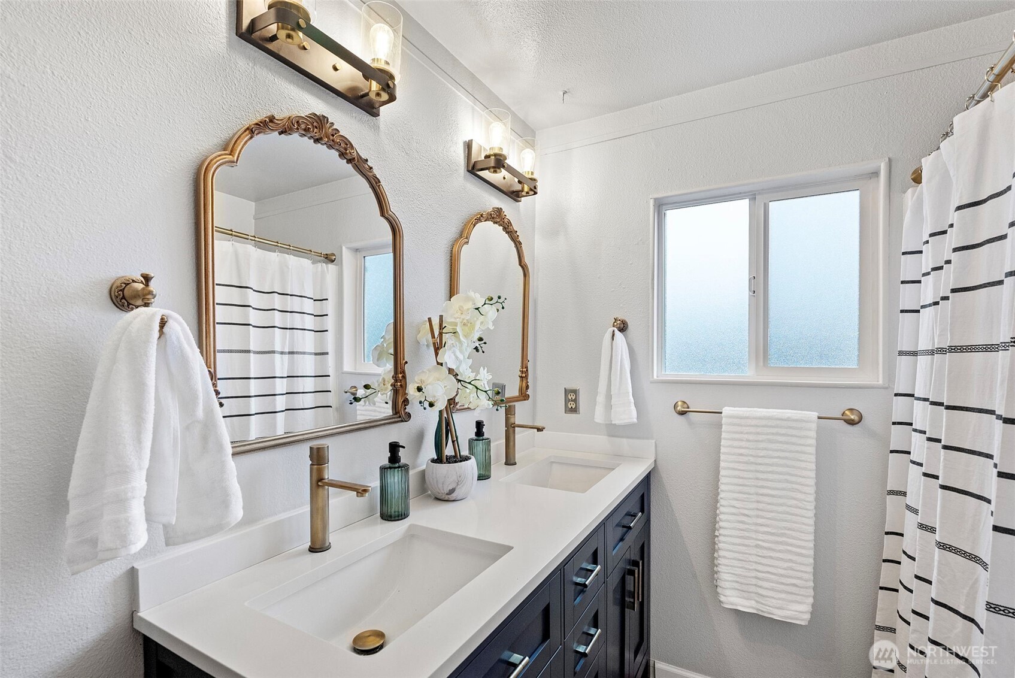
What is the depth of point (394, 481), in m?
1.298
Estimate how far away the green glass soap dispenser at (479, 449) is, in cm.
170.0
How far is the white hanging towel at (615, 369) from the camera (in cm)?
202.7
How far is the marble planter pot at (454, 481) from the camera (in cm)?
143.8
